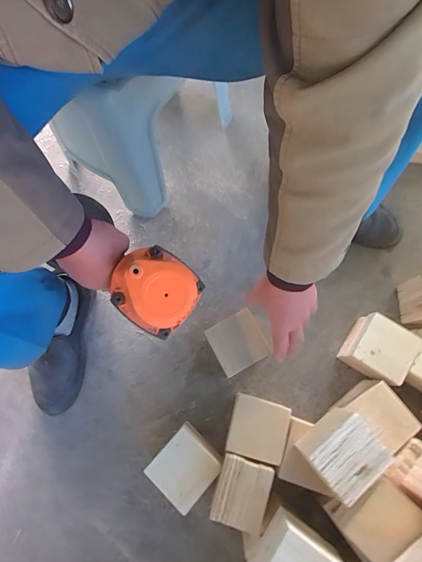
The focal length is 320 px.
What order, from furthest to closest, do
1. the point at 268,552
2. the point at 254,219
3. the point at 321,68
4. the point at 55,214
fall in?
the point at 254,219
the point at 268,552
the point at 55,214
the point at 321,68

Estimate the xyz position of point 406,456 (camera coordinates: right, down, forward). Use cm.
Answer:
(31.7, 28.5, 51.6)

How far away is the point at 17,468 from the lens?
1.922 ft

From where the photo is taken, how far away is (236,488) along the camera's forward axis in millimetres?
498

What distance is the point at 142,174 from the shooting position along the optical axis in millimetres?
620

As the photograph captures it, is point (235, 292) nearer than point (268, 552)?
No

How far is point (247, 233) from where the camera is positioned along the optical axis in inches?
27.60

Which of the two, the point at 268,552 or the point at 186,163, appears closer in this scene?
the point at 268,552

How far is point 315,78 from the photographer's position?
22.6 centimetres

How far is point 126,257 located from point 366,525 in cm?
48.7

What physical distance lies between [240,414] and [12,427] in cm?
43.4

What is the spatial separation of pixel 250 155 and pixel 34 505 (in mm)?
827

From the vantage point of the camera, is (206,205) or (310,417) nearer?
(310,417)

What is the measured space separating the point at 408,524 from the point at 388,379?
20.4 centimetres

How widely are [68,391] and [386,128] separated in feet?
2.043

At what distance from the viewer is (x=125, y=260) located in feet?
1.370

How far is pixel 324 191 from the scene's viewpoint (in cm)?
30.9

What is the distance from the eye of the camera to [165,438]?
605 millimetres

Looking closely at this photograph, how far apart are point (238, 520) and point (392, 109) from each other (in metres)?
0.558

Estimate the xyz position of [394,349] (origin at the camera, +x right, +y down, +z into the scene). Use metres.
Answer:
(0.327, 0.122, 0.566)

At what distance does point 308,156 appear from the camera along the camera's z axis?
0.932 feet

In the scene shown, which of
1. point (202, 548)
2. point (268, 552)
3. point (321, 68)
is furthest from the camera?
point (202, 548)

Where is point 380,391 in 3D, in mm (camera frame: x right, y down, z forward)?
(294, 191, 550)
